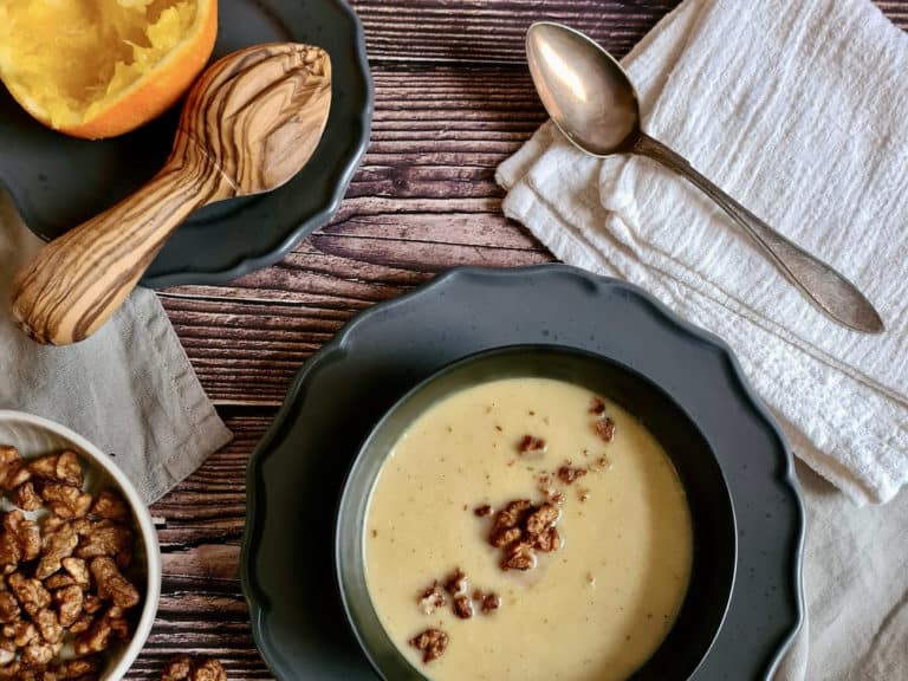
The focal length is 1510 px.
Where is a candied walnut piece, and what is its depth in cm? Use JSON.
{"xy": [56, 550], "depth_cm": 67.3}
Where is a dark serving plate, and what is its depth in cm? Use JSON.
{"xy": [454, 336], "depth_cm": 65.7}
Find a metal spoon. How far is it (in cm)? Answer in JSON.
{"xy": [615, 129], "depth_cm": 68.0}
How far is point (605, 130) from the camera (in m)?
0.68
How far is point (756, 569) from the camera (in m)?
0.66
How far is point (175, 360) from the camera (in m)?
0.69
